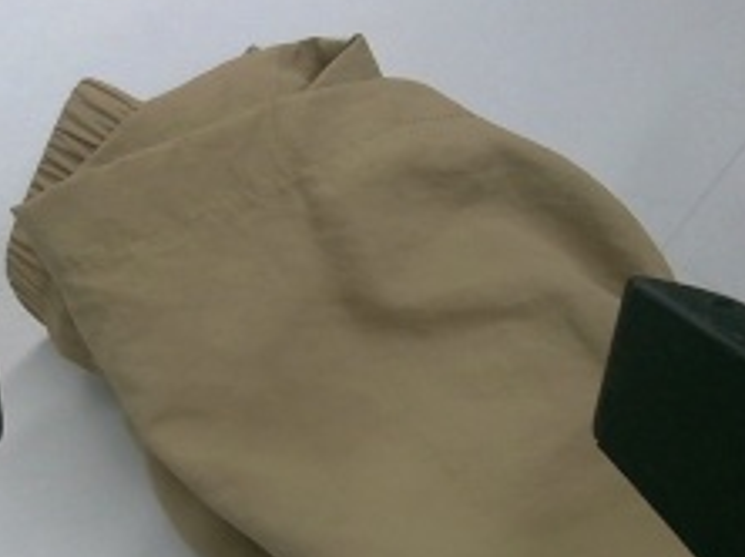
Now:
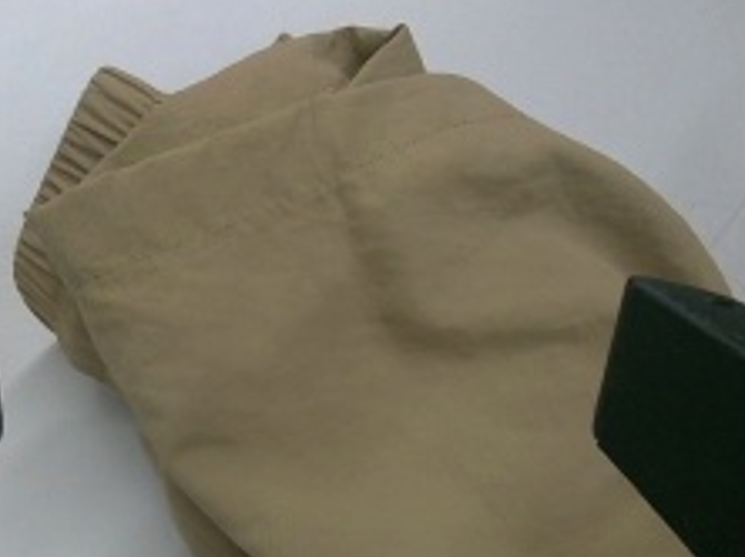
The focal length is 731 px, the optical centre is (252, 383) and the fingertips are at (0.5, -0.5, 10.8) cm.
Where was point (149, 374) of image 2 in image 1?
[126, 352]
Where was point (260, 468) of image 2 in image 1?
[234, 436]
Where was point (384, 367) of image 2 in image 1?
[345, 344]
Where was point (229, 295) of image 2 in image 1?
[199, 280]
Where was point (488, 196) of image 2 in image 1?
[439, 186]
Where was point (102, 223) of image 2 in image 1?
[81, 215]
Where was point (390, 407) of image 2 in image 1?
[354, 381]
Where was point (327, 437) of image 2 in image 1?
[294, 409]
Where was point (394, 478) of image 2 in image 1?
[358, 445]
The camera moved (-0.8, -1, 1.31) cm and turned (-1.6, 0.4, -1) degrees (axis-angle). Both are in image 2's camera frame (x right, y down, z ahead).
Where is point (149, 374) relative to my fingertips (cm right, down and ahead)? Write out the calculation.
In image 1: (126, 352)
Lens distortion: small
Corrected for the turn = (126, 352) rotated by (1.6, -0.4, 1) degrees = (121, 329)
Parallax in y = 329 - 374 = -45 px
Pixels from centre = 329 - 383 = -54 px
Depth = (focal length * move down - pixels from centre * move ahead) / parallax = (731 * (-1) - (-54) * 1.31) / (-45) = (-731 - (-70.74)) / (-45) = -660.26 / (-45) = 14.7 cm
Right of the camera = (x - centre x) * depth / focal length = (149 - 252) * 14.7 / 731 = -2.1 cm
Down from the camera = (y - centre y) * depth / focal length = (374 - 383) * 14.7 / 731 = -0.2 cm
From the fingertips = (right, down, depth) - fingertips = (-2.1, -0.2, 14.7) - (0.5, -0.5, 10.8) = (-2.6, 0.3, 3.9) cm
Would the fingertips close on that exact spot? no
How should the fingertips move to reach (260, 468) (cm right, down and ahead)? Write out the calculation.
In image 1: (234, 436)
Lens distortion: small
Corrected for the turn = (234, 436) rotated by (1.6, -0.4, 1) degrees = (228, 415)
Parallax in y = 415 - 468 = -53 px
Pixels from centre = 415 - 383 = 32 px
Depth = (focal length * move down - pixels from centre * move ahead) / parallax = (731 * (-1) - 32 * 1.31) / (-53) = (-731 - 41.92) / (-53) = -772.92 / (-53) = 14.6 cm
Right of the camera = (x - centre x) * depth / focal length = (260 - 252) * 14.6 / 731 = 0.2 cm
Down from the camera = (y - centre y) * depth / focal length = (468 - 383) * 14.6 / 731 = 1.7 cm
From the fingertips = (right, down, depth) - fingertips = (0.2, 1.7, 14.6) - (0.5, -0.5, 10.8) = (-0.3, 2.2, 3.8) cm
Would the fingertips close on that exact spot? no
